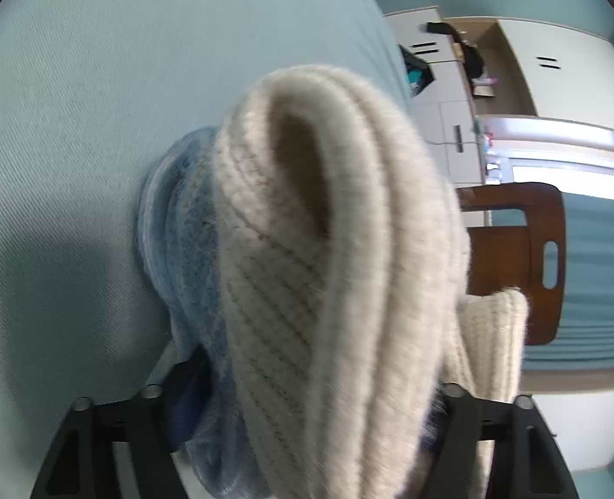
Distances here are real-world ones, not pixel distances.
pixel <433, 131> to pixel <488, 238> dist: 71.8 centimeters
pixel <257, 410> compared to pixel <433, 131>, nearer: pixel <257, 410>
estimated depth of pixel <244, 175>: 6.7 centimeters
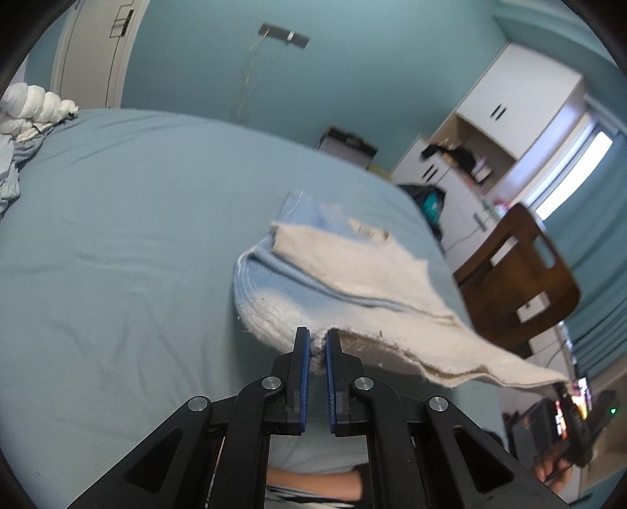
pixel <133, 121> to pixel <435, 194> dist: 173.8 centimeters
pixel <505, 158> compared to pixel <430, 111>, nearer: pixel <505, 158>
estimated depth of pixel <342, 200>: 76.7 centimeters
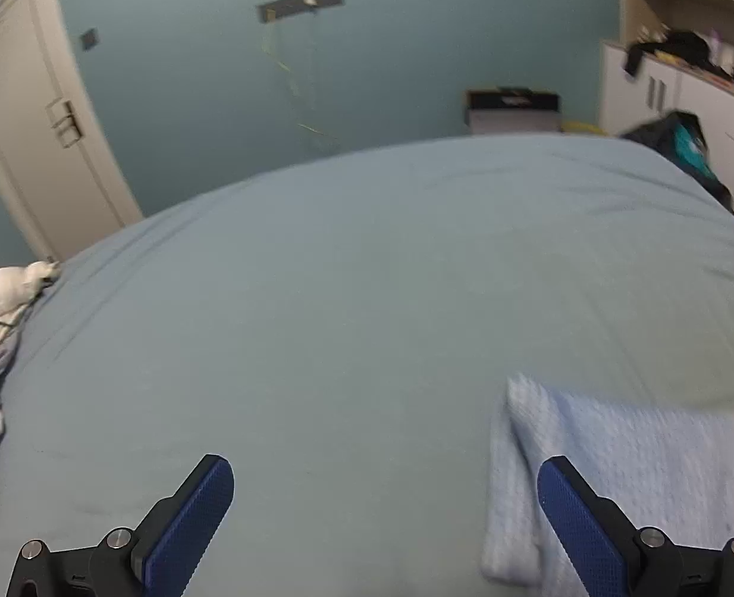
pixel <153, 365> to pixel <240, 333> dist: 13.3 centimeters
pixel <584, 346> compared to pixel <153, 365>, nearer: pixel <584, 346>
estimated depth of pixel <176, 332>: 45.5 centimeters
